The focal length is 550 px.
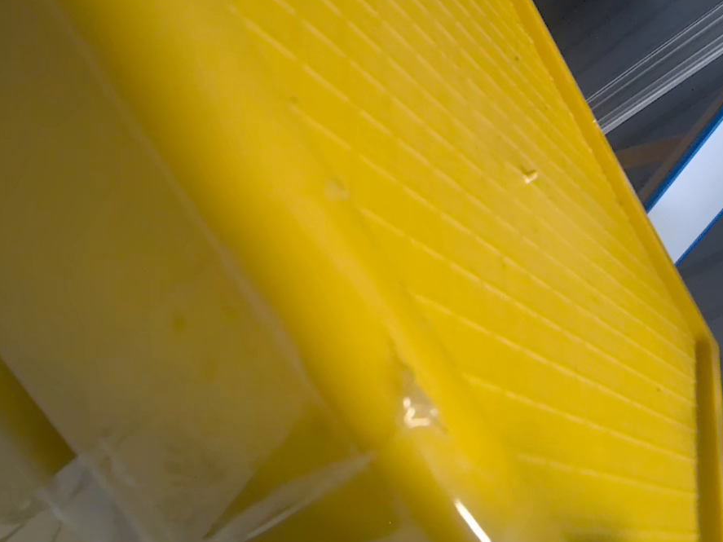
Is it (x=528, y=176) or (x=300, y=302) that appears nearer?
(x=300, y=302)

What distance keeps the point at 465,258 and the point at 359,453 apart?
0.126 feet

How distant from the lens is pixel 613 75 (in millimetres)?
677

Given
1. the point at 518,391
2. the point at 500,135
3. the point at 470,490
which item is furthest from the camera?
the point at 500,135

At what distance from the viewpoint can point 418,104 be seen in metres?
0.099

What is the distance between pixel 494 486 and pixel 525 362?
0.032 m

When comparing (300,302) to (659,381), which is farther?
(659,381)

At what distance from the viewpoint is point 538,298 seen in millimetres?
104

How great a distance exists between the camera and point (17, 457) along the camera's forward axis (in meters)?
0.113

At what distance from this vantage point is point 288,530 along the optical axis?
76 millimetres

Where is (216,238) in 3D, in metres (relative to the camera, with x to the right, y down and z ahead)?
(-0.016, -0.003, 0.064)

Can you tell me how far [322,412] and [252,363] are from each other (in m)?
0.011

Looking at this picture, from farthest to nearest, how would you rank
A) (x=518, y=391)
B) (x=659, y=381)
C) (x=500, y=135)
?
(x=659, y=381), (x=500, y=135), (x=518, y=391)

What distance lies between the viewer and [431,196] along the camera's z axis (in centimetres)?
9.0

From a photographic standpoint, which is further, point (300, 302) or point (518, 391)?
point (518, 391)

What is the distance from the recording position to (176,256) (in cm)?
6.9

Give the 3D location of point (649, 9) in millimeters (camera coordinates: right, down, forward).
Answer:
(313, -263, 585)

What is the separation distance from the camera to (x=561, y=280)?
0.390 feet

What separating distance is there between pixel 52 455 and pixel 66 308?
0.123ft

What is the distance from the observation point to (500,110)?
0.427 feet

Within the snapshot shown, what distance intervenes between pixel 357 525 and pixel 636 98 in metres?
0.758

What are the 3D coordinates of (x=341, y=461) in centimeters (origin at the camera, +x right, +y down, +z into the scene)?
(-0.2, 2.2, 6.6)

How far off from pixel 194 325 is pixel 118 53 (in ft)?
0.096
